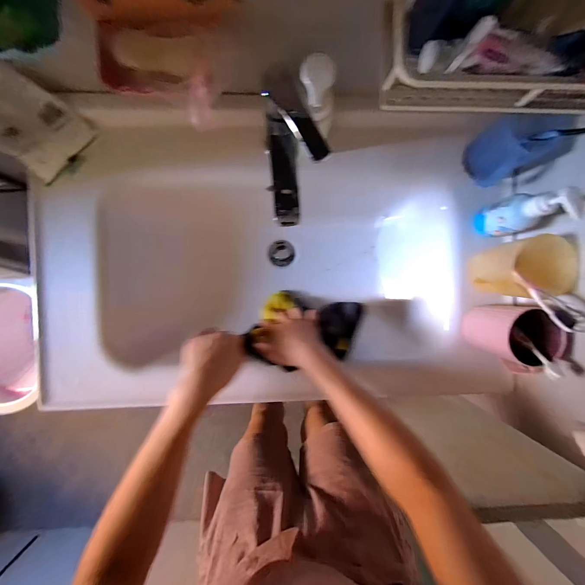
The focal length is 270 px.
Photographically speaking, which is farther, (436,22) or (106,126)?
(106,126)

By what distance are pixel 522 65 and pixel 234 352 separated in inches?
18.59

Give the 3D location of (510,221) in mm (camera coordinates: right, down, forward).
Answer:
(327, -106, 398)

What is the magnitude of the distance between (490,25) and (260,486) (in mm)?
713

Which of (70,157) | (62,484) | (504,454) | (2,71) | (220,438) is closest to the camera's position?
(2,71)

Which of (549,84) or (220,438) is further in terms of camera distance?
(220,438)

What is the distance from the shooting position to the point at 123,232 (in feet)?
1.60

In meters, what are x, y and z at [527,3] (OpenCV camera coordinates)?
(0.210, -0.258, 0.237)

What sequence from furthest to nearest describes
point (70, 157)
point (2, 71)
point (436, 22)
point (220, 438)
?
point (220, 438) > point (70, 157) > point (2, 71) > point (436, 22)

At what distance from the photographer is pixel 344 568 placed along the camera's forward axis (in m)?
0.35

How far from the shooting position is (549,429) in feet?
1.36

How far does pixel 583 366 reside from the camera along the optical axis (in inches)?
14.35

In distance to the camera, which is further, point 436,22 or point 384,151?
point 384,151

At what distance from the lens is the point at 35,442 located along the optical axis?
4.265 feet

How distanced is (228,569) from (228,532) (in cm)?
5.8

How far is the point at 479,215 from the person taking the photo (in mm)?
447

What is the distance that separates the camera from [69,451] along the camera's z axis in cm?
139.7

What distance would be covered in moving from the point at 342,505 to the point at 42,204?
0.72 metres

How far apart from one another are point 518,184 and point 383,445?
48.5 centimetres

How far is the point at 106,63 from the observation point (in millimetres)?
296

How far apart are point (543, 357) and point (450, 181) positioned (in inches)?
12.07

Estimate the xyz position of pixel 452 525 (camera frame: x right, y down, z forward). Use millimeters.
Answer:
(155, 227, 258)

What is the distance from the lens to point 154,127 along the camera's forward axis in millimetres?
473
